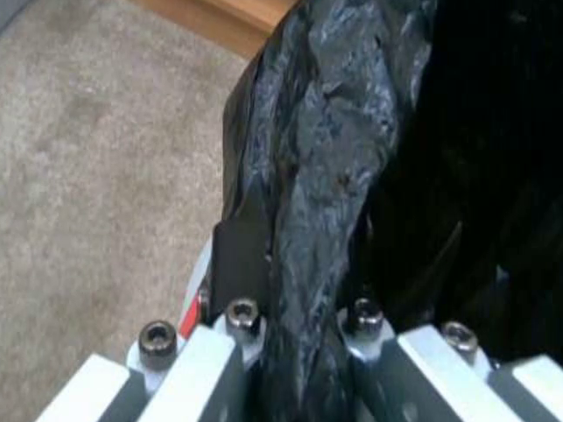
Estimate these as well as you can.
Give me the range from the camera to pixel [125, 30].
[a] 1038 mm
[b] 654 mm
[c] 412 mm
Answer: b
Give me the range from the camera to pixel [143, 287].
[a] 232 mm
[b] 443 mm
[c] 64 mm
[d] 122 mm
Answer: b
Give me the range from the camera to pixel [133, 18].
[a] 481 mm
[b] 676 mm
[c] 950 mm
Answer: b
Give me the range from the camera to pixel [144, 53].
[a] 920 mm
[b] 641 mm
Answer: b
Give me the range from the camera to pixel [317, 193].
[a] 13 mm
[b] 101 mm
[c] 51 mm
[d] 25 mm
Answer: b
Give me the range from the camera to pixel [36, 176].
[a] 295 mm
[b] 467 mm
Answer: b
